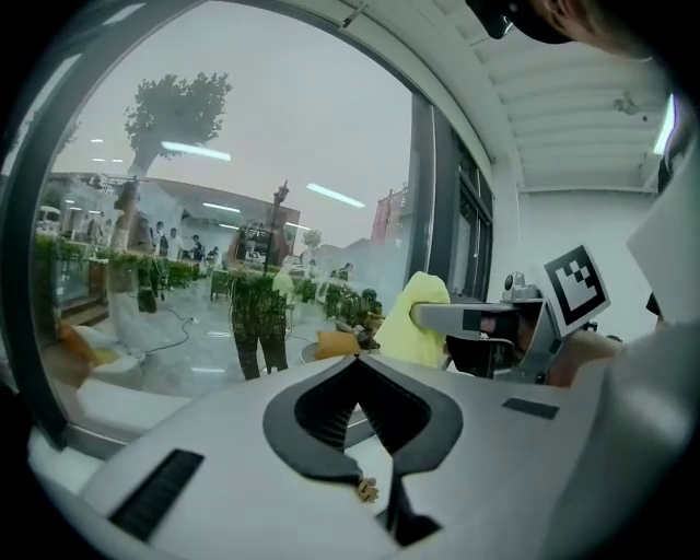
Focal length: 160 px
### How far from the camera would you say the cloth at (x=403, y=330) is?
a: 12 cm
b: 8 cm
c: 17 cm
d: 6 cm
c

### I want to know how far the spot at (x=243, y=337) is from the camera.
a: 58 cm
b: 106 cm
a

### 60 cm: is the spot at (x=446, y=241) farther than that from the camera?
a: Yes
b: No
a

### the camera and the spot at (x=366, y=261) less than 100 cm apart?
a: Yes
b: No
a

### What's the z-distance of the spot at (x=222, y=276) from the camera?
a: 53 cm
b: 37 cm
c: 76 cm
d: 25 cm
a

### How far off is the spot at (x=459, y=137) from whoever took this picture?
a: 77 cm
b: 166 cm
a

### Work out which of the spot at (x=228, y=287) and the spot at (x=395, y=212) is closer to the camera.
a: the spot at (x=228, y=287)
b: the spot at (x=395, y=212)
a

